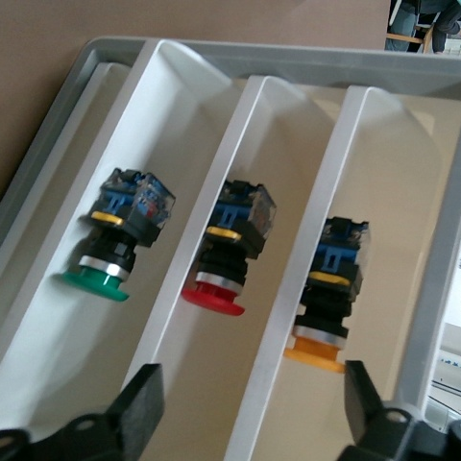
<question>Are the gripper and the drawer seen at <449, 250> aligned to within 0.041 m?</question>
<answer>no</answer>
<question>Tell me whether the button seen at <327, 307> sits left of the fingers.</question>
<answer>no</answer>
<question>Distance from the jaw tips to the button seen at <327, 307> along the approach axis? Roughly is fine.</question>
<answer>3 cm from the fingertips.</answer>
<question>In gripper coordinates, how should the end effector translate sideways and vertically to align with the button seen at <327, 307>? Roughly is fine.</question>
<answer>Move 3 cm to the right and 2 cm up.</answer>
